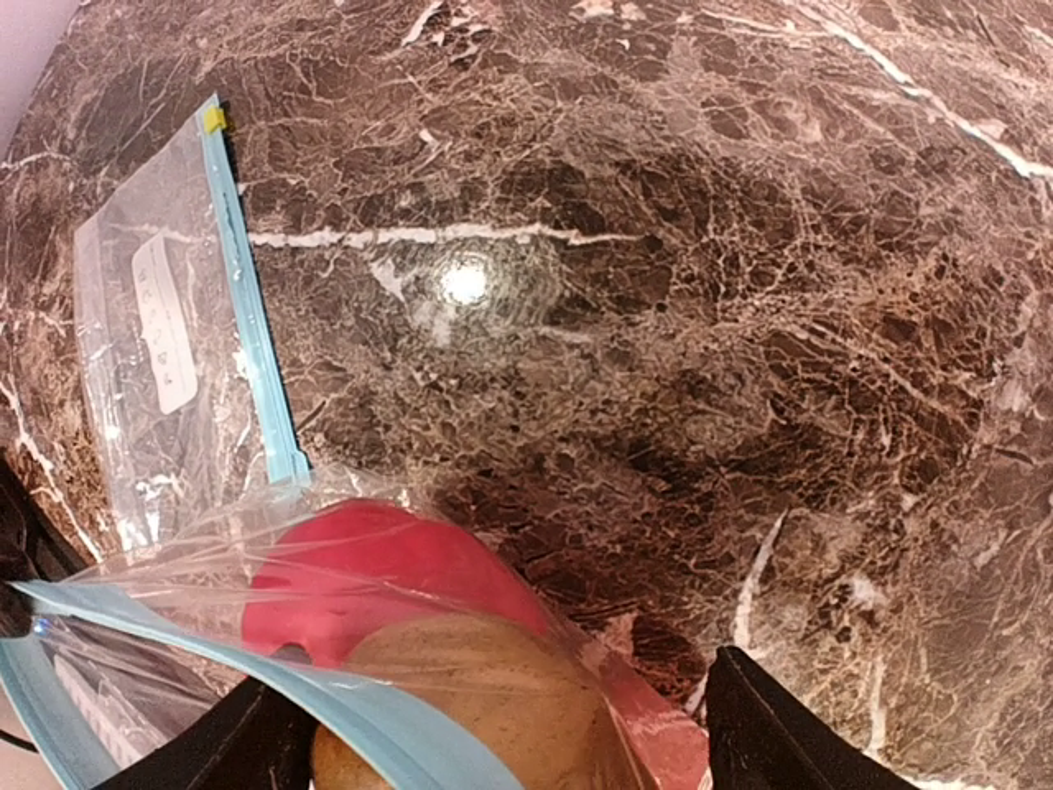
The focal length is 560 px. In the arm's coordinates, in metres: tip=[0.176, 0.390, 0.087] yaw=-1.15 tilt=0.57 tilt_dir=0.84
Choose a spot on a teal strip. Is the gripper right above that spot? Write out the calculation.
Teal strip: pixel (287, 464)
Going straight down, the gripper lands at: (578, 578)
Gap right in the image: about -0.108 m
Gap up in the image: about 0.034 m
Image right, in the arm's axes = (cos(yaw), sin(yaw)) = (cos(-1.15), sin(-1.15)) = (0.408, -0.913)
Image up, in the arm's axes = (-sin(yaw), cos(yaw)) = (0.913, 0.408)
Move = gap right * image right + gap up * image up = -0.108 * (0.408, -0.913) + 0.034 * (0.913, 0.408) = (-0.013, 0.112) m
New position = tip + move = (0.176, 0.390) + (-0.013, 0.112) = (0.163, 0.502) m
Length of the move = sqrt((-0.013)^2 + 0.112^2) = 0.113 m
Lined up (within 0.02 m)? 0.113 >= 0.02, so no
